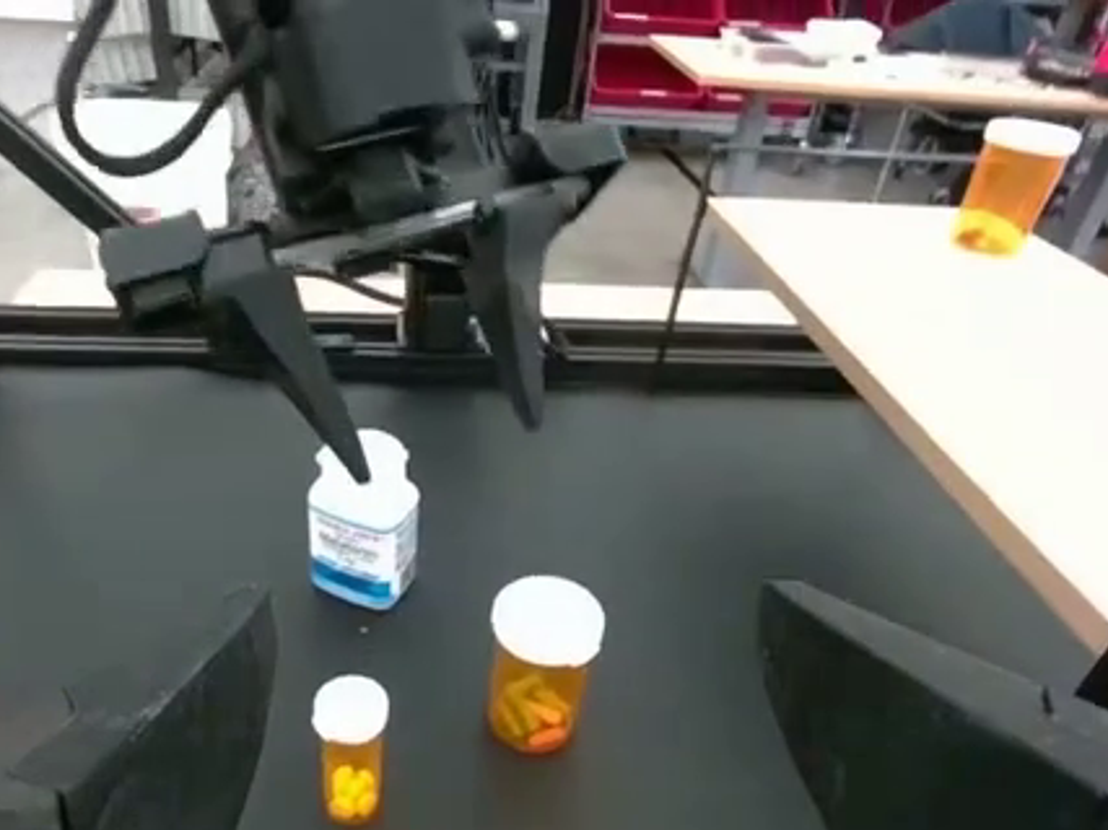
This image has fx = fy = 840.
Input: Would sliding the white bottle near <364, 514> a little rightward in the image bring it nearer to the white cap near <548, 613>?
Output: Yes
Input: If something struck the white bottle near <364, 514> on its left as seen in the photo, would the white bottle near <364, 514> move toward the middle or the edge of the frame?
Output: The middle
